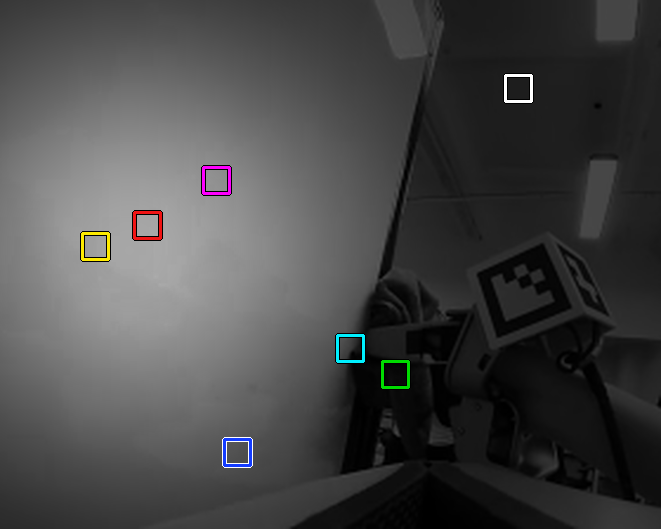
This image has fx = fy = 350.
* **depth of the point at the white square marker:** 231.0 cm
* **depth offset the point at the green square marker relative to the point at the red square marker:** 12.7 cm
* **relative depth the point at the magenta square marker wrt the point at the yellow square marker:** 5.1 cm
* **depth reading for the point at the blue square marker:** 20.7 cm
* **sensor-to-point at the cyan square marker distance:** 31.3 cm
